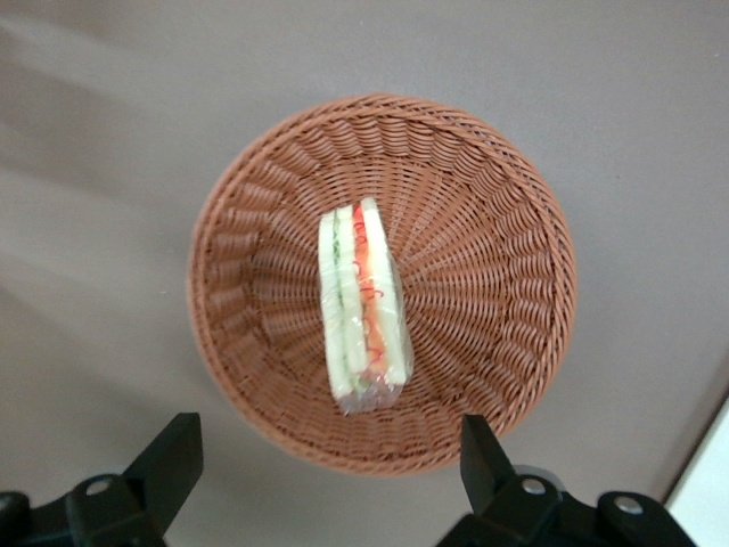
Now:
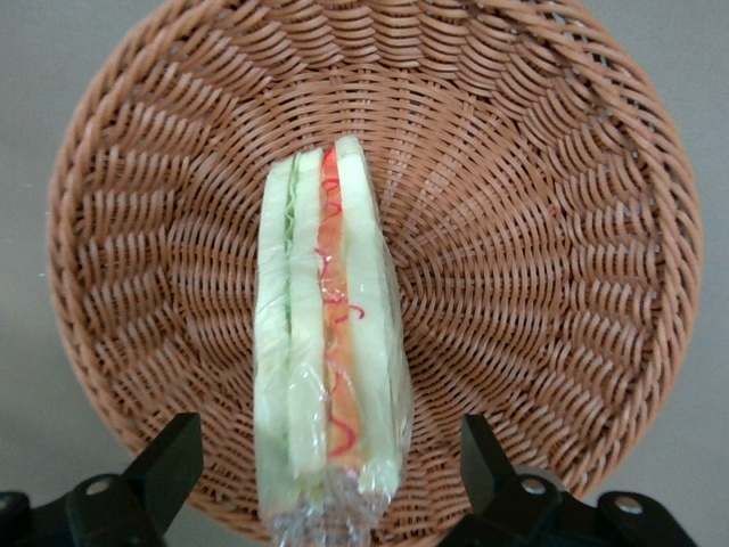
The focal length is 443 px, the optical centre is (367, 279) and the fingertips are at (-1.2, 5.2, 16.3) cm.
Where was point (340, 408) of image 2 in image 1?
[373, 341]
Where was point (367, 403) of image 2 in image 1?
[387, 338]
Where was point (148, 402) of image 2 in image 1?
[241, 370]
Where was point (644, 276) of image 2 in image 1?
[546, 272]
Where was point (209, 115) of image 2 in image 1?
[282, 187]
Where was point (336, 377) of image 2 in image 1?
[370, 326]
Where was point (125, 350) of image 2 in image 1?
[227, 335]
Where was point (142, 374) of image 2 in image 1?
[237, 351]
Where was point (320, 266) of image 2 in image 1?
[357, 270]
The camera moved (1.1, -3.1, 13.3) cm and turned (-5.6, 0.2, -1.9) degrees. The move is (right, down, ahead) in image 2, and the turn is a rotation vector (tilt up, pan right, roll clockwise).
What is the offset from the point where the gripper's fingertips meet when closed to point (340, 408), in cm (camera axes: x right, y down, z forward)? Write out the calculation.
Match in image 1: (373, 341)
Lens distortion: small
Without the rotation = (373, 341) rotated by (5.6, -0.2, 1.9) degrees = (370, 297)
Disparity in y = 297 − 408 = -111 px
Pixels from centre = 297 − 279 = 18 px
Depth = (focal length × move down − pixels from centre × move ahead) ÷ disparity = (443 × (-3.1) − 18 × 13.3) ÷ (-111) = (-1373.3 − 239.4) ÷ (-111) = -1612.7 ÷ (-111) = 14.5 cm
Right of the camera = (x − centre x) × depth ÷ focal length = (340 − 367) × 14.5 ÷ 443 = -0.9 cm
Down from the camera = (y − centre y) × depth ÷ focal length = (408 − 279) × 14.5 ÷ 443 = 4.2 cm
From the fingertips = (right, down, depth) − fingertips = (-0.9, 4.2, 14.5) − (-1.2, 5.2, 16.3) = (0.3, -1.0, -1.8) cm
Between the fingers? maybe
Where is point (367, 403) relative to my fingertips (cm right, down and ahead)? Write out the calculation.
Match in image 1: (387, 338)
Lens distortion: small
Without the rotation = (387, 338) rotated by (5.6, -0.2, 1.9) degrees = (384, 295)
Disparity in y = 295 − 403 = -108 px
Pixels from centre = 295 − 279 = 16 px
Depth = (focal length × move down − pixels from centre × move ahead) ÷ disparity = (443 × (-3.1) − 16 × 13.3) ÷ (-108) = (-1373.3 − 212.8) ÷ (-108) = -1586.1 ÷ (-108) = 14.7 cm
Right of the camera = (x − centre x) × depth ÷ focal length = (367 − 367) × 14.7 ÷ 443 = 0.0 cm
Down from the camera = (y − centre y) × depth ÷ focal length = (403 − 279) × 14.7 ÷ 443 = 4.1 cm
From the fingertips = (right, down, depth) − fingertips = (0.0, 4.1, 14.7) − (-1.2, 5.2, 16.3) = (1.2, -1.1, -1.6) cm
Between the fingers? maybe
